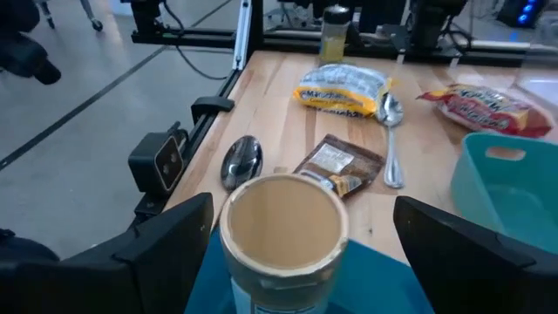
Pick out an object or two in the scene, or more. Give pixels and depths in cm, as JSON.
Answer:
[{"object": "tan lid", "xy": [283, 228], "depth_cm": 13.2}]

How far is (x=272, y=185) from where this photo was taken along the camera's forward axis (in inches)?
5.72

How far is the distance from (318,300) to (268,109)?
332 millimetres

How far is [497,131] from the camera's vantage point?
34.2 cm

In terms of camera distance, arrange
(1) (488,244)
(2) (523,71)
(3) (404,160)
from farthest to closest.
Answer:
(2) (523,71) > (3) (404,160) > (1) (488,244)

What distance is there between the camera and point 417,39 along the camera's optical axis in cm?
58.1

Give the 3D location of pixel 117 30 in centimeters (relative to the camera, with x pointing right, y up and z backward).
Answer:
(-196.9, 155.9, -342.8)

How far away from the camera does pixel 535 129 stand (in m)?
0.365

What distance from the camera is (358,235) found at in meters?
0.256

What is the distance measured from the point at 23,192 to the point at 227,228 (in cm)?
178.1

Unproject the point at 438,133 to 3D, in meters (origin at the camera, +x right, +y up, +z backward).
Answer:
(0.219, 0.033, -0.385)

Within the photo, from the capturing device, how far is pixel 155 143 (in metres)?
0.266

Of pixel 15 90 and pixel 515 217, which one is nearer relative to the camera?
pixel 515 217

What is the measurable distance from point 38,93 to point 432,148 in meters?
2.797

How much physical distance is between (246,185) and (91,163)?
1.751 meters

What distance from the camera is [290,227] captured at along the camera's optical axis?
13.2 centimetres

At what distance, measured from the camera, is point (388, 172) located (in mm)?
320

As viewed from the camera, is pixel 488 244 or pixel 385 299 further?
pixel 385 299
